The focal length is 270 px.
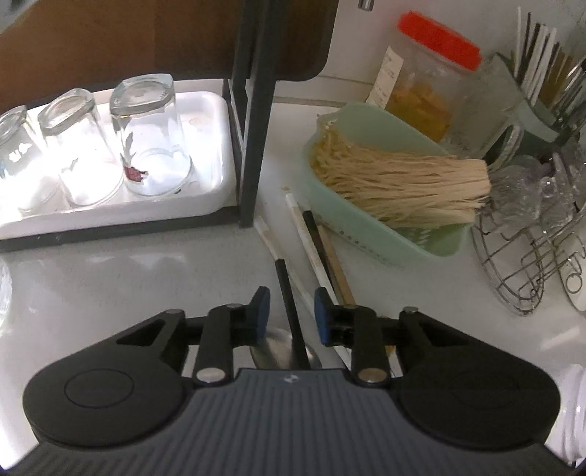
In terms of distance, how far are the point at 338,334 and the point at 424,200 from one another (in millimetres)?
135

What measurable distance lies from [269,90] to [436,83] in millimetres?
192

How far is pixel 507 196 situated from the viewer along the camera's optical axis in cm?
22.4

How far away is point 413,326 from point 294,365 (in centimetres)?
10.7

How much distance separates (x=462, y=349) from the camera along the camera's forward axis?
62 mm

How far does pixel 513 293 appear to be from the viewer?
0.23 m

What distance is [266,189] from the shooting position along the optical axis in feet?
0.79

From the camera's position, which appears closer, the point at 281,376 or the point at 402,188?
the point at 281,376

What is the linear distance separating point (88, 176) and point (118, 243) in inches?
2.63

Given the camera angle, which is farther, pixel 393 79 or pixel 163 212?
pixel 393 79

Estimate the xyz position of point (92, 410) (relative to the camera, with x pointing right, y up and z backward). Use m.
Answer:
(-0.043, -0.039, -0.037)

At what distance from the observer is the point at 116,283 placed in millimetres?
169

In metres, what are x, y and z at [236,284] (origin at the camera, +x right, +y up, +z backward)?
(-0.039, -0.038, -0.191)

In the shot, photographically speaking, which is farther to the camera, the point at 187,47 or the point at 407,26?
the point at 407,26

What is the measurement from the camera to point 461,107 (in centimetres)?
24.2

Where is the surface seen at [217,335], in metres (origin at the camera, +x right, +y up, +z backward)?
(-0.023, -0.032, -0.078)

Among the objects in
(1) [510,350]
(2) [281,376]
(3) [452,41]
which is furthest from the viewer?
(1) [510,350]

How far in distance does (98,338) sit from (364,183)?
0.22 m

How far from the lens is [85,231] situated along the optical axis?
170 millimetres

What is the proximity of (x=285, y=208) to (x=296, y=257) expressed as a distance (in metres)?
0.05

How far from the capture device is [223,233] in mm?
210

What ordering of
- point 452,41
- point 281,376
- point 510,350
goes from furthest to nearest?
point 510,350
point 452,41
point 281,376

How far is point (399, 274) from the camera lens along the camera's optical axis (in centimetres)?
22.3
